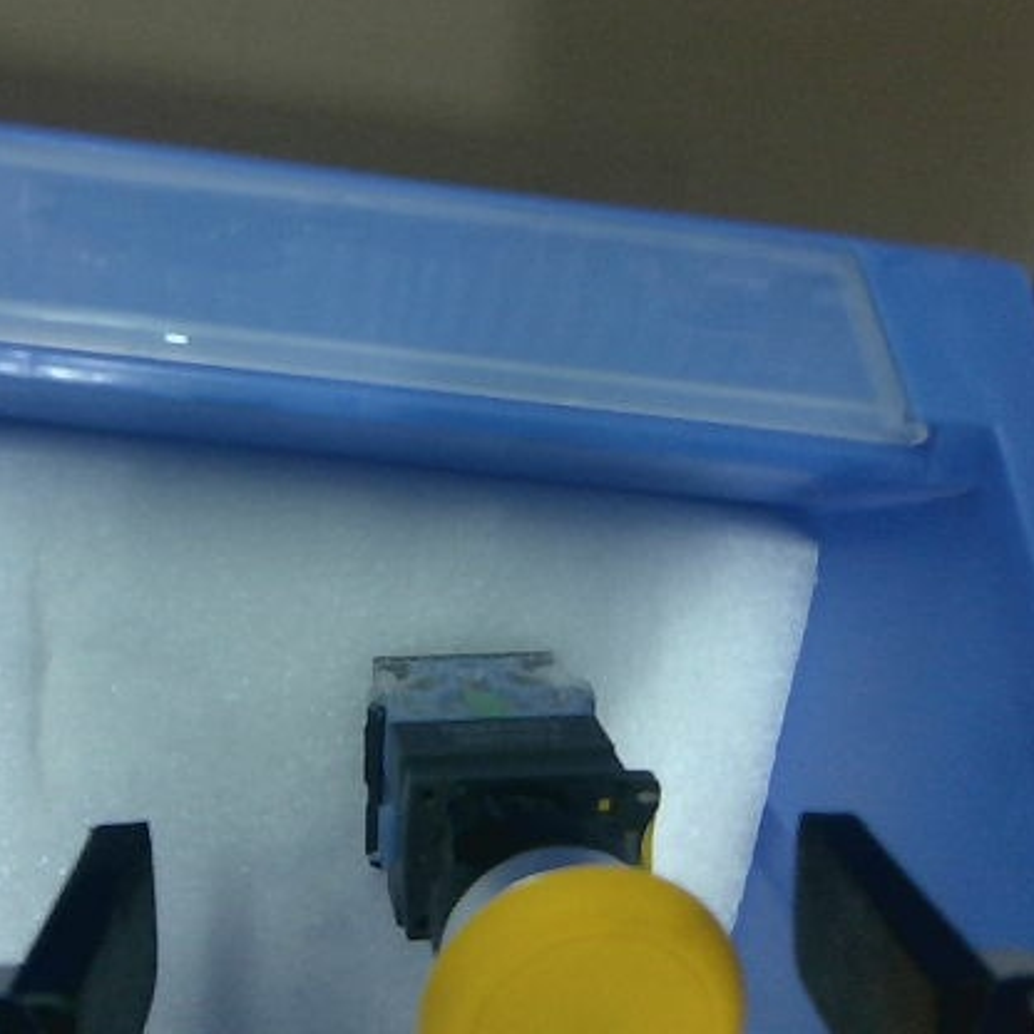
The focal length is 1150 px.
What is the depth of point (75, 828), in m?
0.20
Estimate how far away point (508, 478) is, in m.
0.20
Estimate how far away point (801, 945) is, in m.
0.13
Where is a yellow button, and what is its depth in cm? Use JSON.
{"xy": [600, 948], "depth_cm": 12.7}
